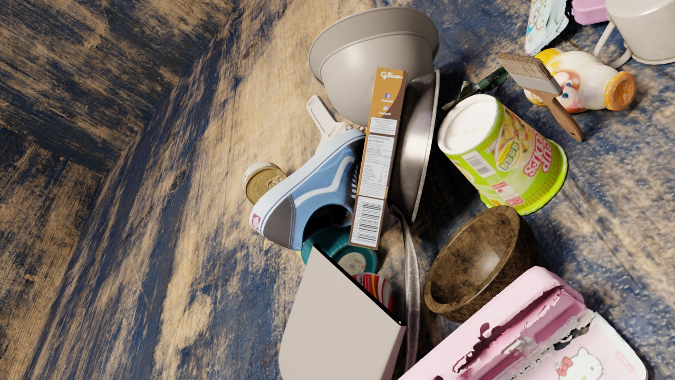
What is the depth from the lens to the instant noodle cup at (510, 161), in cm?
49.8
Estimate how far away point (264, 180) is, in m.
0.910
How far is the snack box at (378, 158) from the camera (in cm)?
54.7
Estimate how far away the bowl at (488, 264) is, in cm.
45.6
